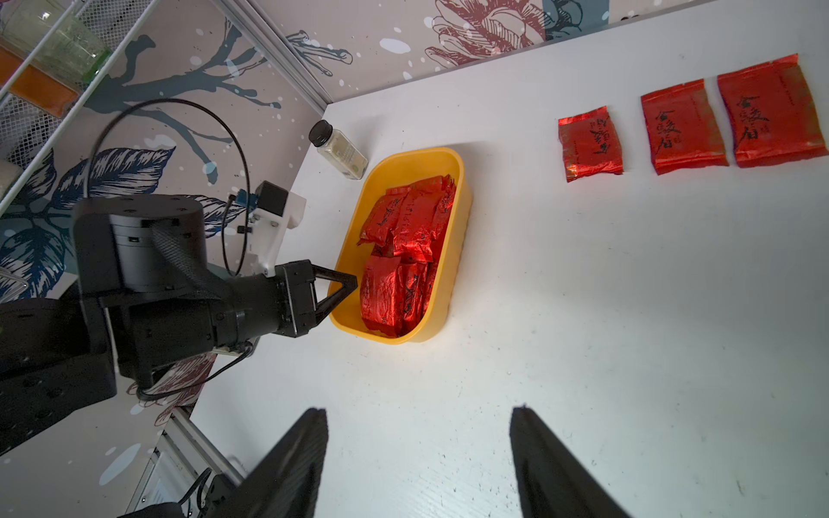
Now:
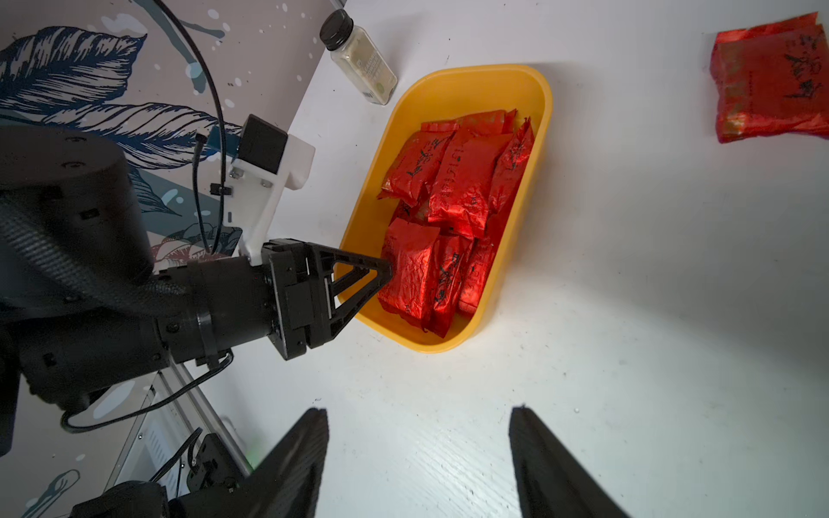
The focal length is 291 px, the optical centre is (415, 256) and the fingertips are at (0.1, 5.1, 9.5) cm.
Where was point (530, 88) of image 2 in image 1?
[452, 160]
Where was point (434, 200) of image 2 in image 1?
[396, 239]
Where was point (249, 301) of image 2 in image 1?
[267, 300]
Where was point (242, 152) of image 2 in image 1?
[260, 203]
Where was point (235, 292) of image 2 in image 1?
[258, 294]
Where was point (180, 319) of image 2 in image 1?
[225, 310]
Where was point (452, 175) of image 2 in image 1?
[407, 221]
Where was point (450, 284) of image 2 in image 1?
[413, 298]
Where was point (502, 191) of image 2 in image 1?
[438, 226]
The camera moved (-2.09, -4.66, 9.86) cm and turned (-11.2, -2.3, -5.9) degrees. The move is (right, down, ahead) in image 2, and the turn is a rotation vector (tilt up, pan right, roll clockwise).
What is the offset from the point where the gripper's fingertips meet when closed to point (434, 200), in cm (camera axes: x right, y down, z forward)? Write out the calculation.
In image 1: (396, 239)
Lens distortion: small
Corrected for the turn = (396, 239) rotated by (11.2, 2.3, 5.9) degrees = (412, 179)
Parallax in x = 412 - 434 = -22 px
Pixels from centre = 412 - 415 = -3 px
Depth = (focal length · move right - pixels from centre · move ahead) / parallax = (291 · (-2.09) - (-3) · 9.86) / (-22) = (-608.19 - (-29.58)) / (-22) = -578.61 / (-22) = 26.3 cm
Right of the camera ≈ 1.8 cm
Down from the camera ≈ -4.7 cm
Offset = (right, down, depth) - fingertips = (1.8, -4.7, 26.3) - (0.1, 5.1, 9.5) = (1.7, -9.8, 16.8) cm
If I closed now, would that point be between the fingertips? no
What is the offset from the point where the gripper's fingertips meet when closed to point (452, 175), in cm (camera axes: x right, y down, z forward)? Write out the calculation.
In image 1: (407, 221)
Lens distortion: small
Corrected for the turn = (407, 221) rotated by (11.2, 2.3, 5.9) degrees = (425, 161)
Parallax in x = 425 - 452 = -27 px
Pixels from centre = 425 - 415 = 10 px
Depth = (focal length · move right - pixels from centre · move ahead) / parallax = (291 · (-2.09) - 10 · 9.86) / (-27) = (-608.19 - 98.6) / (-27) = -706.79 / (-27) = 26.2 cm
Right of the camera ≈ 3.3 cm
Down from the camera ≈ -6.8 cm
Offset = (right, down, depth) - fingertips = (3.3, -6.8, 26.2) - (0.1, 5.1, 9.5) = (3.2, -11.9, 16.7) cm
If I closed now, would that point be between the fingertips? no
